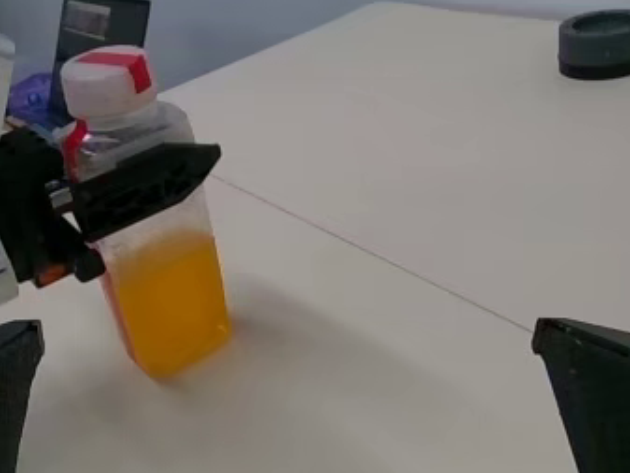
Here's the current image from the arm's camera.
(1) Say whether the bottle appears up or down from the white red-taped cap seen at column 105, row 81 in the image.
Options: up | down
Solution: down
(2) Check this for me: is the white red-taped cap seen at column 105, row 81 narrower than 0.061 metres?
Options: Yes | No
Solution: Yes
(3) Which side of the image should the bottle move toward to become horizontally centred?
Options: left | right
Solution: right
